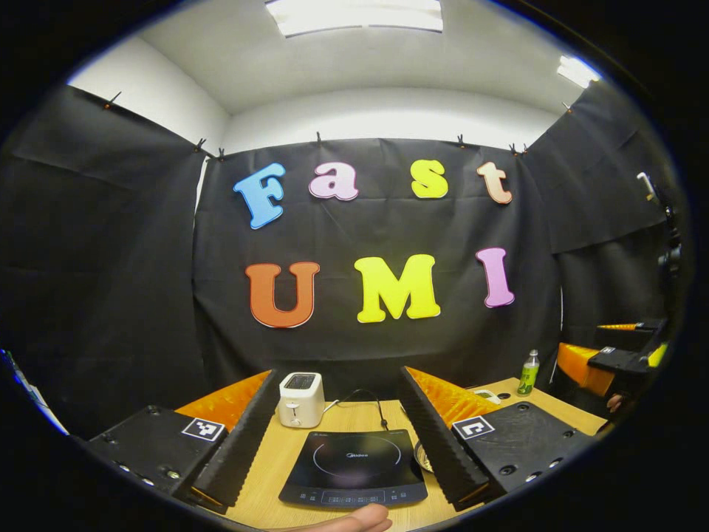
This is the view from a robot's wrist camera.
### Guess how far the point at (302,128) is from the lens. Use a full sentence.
From where the picture was taken, the point at (302,128) is about 154.2 centimetres away.

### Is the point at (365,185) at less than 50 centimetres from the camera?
no

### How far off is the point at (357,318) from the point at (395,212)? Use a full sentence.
A straight line from the point at (395,212) to the point at (357,318) would be 54.6 centimetres long.

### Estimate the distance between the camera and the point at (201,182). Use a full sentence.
Seen from the camera, the point at (201,182) lies at a depth of 100.0 centimetres.

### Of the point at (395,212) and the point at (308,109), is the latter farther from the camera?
yes

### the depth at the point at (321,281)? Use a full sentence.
From the lens, the point at (321,281) is about 94.0 centimetres away.

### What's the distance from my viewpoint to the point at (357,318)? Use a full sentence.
In camera coordinates, the point at (357,318) has a depth of 91.2 centimetres.

